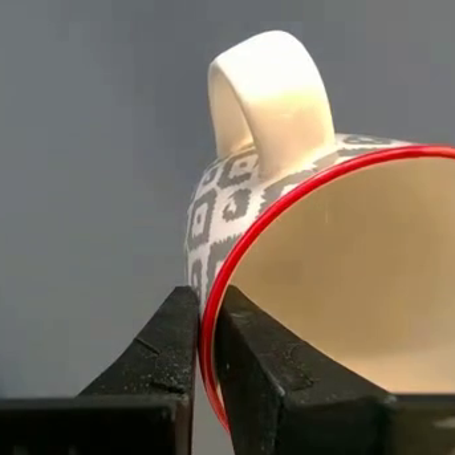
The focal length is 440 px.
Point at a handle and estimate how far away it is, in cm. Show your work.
Position in the image: (271, 110)
Endpoints: (250, 39), (283, 171)
Apparent span = √((283 − 250)² + (171 − 39)²) = 136 px
Actual span ≈ 3.4 cm
Depth = focal length × actual span ÷ apparent span = 440 × 3.4 ÷ 136 = 11.0 cm
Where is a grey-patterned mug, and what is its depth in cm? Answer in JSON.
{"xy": [385, 239], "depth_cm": 12.6}
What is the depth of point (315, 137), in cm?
10.3
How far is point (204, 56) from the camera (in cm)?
25.6
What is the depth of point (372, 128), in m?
0.255
